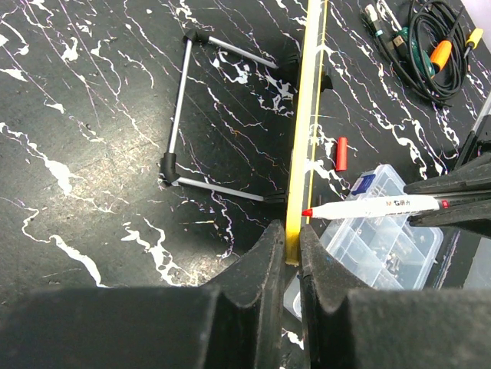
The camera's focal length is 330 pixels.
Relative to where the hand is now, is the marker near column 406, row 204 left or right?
right
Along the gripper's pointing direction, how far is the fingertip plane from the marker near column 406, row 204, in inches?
0.8
